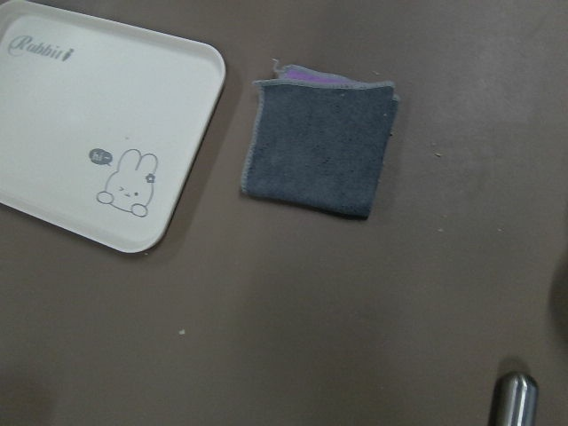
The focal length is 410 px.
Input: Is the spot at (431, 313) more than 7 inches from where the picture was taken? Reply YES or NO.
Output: YES
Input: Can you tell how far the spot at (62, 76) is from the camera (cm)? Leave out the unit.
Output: 45.1
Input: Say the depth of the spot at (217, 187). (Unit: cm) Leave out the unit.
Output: 39.5
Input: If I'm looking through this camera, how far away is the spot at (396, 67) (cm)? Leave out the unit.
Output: 38.4
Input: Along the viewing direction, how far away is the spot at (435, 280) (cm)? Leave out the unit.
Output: 34.4
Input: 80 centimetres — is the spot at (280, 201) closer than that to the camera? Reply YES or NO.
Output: YES
